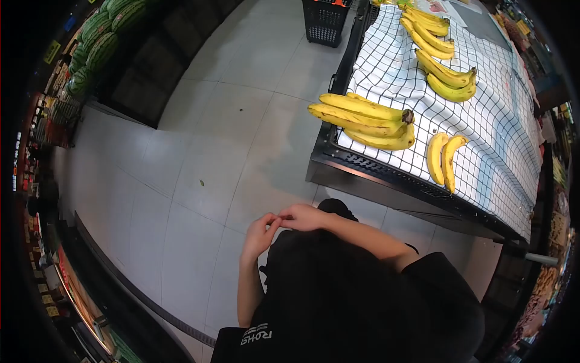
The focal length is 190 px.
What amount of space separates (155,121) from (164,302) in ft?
6.237

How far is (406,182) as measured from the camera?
52.9 cm

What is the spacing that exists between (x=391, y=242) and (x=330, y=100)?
35.8 cm

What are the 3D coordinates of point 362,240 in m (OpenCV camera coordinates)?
(0.133, 0.115, 0.359)

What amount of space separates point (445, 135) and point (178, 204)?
183.0cm

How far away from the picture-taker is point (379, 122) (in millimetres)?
392

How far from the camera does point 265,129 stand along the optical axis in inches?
54.67

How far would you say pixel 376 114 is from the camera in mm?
404

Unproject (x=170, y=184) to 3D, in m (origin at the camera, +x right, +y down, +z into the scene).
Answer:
(-1.157, -0.004, 1.394)

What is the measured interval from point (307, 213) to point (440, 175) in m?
0.412

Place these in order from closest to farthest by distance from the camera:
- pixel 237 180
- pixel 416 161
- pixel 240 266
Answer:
pixel 240 266, pixel 416 161, pixel 237 180

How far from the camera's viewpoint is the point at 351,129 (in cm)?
42.1

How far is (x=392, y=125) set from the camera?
377 millimetres

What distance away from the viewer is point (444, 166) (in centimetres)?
43.5

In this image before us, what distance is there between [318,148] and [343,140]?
0.388 ft

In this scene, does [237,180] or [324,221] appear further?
[237,180]

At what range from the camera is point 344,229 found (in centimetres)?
38.4

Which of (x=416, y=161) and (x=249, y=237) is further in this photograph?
(x=416, y=161)

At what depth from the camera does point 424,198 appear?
566 mm

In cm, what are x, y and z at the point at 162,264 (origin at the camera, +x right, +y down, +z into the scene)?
(-131.9, 76.7, 131.4)

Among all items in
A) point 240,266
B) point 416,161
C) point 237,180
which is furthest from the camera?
point 237,180

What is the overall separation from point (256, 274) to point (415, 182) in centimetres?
55.7
